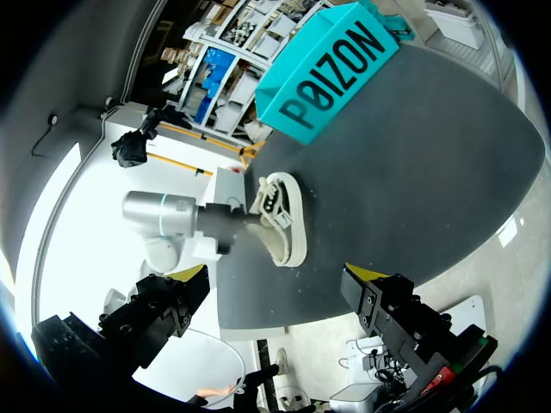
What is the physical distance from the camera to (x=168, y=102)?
7.106ft

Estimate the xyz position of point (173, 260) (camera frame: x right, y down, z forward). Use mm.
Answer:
(-254, 139, 382)

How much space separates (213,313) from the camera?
4.605 feet

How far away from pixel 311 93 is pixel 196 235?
0.892m

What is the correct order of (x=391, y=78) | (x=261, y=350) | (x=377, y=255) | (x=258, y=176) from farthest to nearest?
(x=261, y=350) → (x=258, y=176) → (x=391, y=78) → (x=377, y=255)

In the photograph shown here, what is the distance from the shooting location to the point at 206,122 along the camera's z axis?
228.8 centimetres

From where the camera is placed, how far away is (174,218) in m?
0.344

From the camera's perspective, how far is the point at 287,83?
1.089ft

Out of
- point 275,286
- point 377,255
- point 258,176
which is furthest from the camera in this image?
point 258,176

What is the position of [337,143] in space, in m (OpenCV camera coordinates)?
(0.139, -0.139, 0.384)

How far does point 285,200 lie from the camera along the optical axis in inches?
17.27

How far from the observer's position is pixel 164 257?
366 millimetres

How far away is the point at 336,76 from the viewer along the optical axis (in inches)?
12.52

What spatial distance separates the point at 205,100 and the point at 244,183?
1930 millimetres

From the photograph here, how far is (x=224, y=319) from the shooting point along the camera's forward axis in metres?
0.668

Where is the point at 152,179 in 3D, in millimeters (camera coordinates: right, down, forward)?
(-1445, -289, 1763)

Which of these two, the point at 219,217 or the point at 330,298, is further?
the point at 219,217

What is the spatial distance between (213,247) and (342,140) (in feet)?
2.275

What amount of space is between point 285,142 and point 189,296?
575mm

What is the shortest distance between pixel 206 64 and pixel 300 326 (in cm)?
320.8

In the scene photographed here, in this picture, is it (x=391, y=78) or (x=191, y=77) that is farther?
(x=191, y=77)

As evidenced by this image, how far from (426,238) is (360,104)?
0.317 metres

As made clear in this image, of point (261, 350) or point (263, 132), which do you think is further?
point (263, 132)
